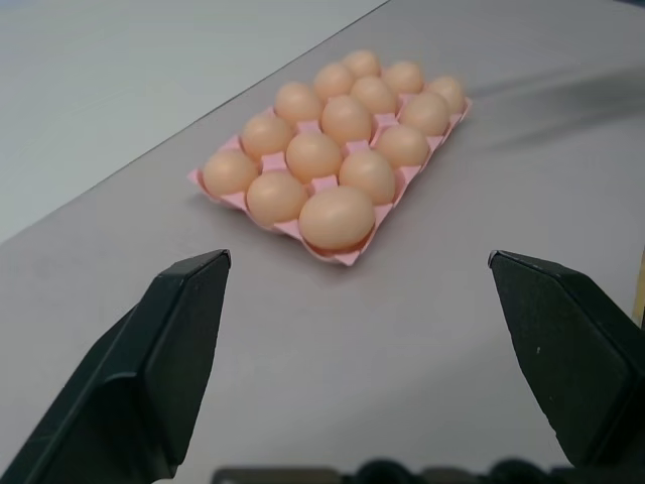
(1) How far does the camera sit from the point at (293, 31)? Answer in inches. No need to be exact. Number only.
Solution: 19
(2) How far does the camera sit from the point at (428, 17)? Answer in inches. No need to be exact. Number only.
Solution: 21
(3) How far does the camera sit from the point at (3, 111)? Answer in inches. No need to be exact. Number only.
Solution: 14
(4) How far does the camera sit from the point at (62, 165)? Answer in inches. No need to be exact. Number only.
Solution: 13
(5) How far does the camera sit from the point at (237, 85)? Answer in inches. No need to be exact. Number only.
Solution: 16
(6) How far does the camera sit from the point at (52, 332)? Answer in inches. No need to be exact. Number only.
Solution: 9
